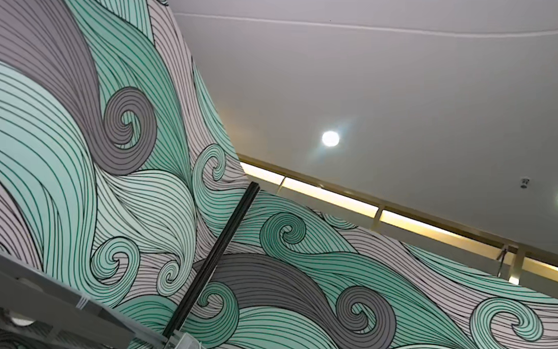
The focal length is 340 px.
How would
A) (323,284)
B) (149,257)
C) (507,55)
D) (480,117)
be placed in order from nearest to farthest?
(149,257), (323,284), (507,55), (480,117)

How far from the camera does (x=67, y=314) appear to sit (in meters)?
0.473

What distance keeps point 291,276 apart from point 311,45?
4.081 feet

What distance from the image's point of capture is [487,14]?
4.800 feet

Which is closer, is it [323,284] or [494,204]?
[323,284]

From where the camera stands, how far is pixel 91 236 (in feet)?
2.169

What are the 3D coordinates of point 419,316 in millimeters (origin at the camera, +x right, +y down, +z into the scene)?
(346, 337, 895)

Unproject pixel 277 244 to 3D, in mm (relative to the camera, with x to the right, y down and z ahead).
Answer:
(-11, 208, 1064)

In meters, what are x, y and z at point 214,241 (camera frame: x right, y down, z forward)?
(-0.211, 0.202, 1.071)

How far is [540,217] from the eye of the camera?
228.0cm

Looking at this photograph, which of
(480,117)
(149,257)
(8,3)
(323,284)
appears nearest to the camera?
(8,3)

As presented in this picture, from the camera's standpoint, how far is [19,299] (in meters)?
0.403

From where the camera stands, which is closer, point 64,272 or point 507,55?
point 64,272

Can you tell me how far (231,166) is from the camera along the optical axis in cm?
104.0

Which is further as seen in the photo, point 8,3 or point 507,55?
point 507,55

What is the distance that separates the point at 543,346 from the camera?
827mm

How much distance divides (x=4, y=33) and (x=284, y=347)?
865 mm

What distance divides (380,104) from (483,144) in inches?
22.19

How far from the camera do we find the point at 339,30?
1727 mm

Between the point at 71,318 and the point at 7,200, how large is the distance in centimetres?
20.7

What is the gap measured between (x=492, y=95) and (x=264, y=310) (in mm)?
1443

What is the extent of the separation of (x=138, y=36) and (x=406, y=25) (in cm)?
129.7

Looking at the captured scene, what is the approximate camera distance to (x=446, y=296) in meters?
0.911
